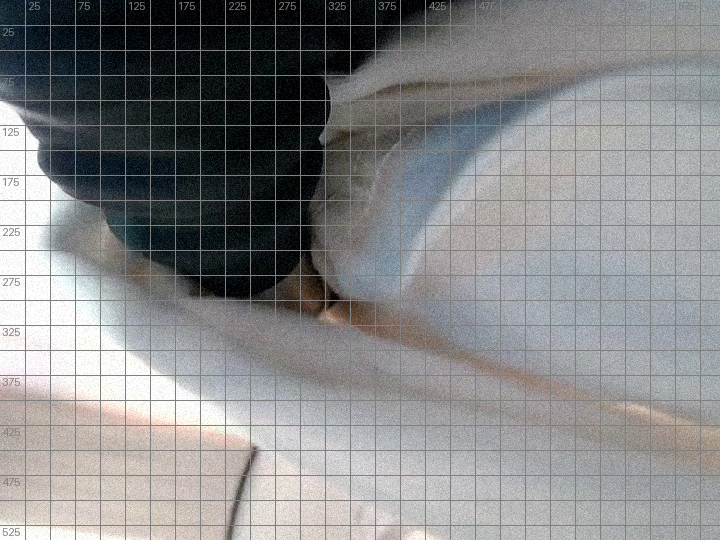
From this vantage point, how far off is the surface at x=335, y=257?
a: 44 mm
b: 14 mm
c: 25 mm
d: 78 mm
d
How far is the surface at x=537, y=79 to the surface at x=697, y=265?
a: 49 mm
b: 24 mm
a
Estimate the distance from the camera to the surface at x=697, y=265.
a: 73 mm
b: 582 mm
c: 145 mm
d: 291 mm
a
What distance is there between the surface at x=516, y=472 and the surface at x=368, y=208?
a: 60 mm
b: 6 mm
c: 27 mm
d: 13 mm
a
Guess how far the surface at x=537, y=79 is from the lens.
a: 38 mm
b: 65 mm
b
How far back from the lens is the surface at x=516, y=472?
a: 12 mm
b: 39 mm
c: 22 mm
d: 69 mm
d
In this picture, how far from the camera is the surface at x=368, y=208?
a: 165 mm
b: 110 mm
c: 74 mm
c
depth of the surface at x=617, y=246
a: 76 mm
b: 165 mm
a
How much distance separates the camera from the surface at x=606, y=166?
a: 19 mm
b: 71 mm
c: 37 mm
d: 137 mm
b
